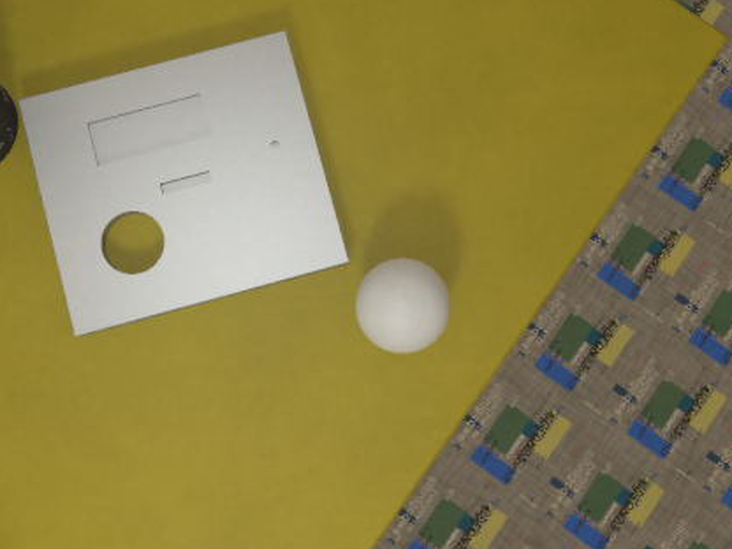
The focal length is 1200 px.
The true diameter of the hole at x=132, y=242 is 0.039m.
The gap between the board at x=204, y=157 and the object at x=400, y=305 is 0.015m.
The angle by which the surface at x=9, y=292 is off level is 0°.
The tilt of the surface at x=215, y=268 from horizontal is 0°.
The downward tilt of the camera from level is 85°.
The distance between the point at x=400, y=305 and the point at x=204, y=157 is 0.155m.
